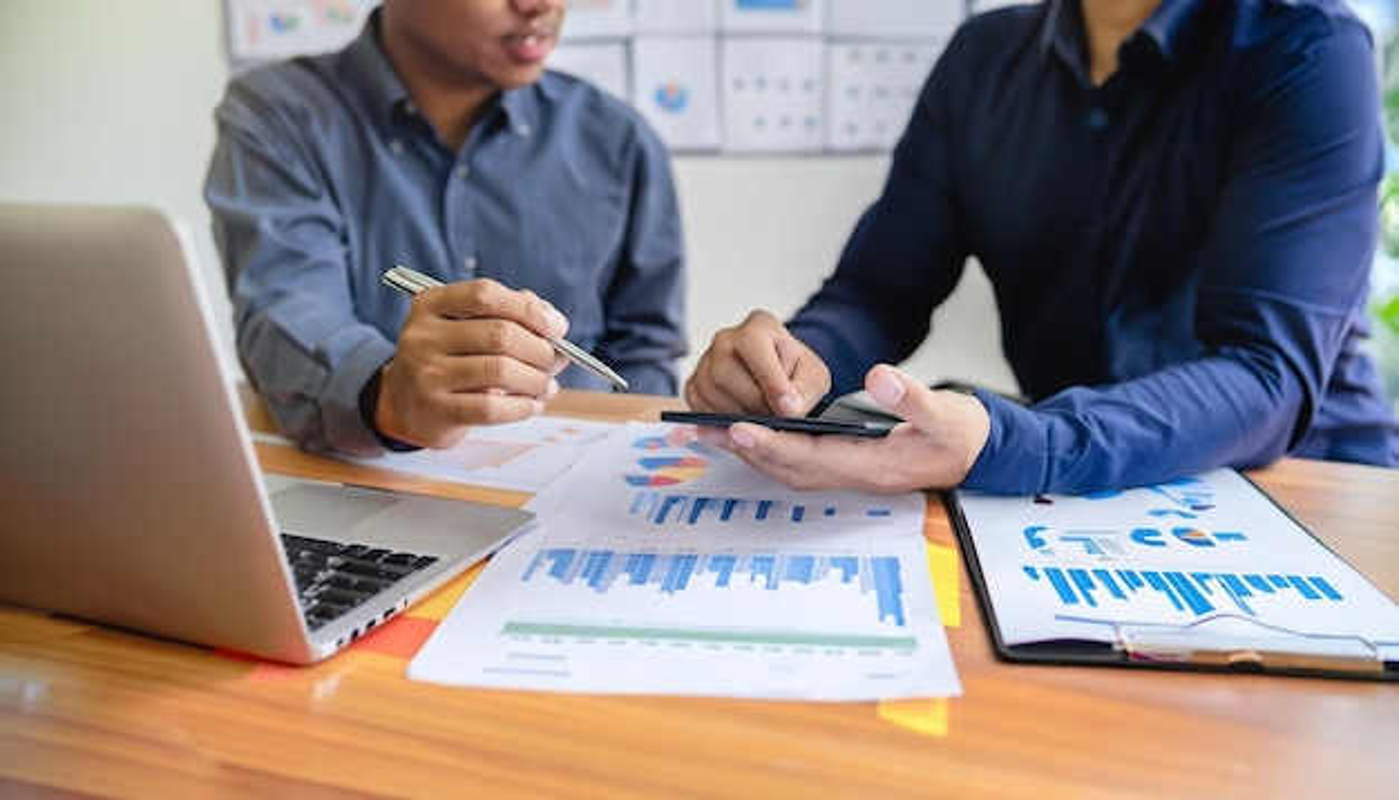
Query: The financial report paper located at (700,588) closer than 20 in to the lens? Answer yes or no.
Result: No.
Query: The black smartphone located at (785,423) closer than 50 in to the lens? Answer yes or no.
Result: Yes.
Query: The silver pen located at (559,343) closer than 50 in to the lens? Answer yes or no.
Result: Yes.
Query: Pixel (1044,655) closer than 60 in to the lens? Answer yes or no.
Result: Yes.
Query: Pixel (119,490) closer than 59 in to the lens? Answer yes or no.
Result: Yes.
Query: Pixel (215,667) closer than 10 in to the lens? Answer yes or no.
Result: No.
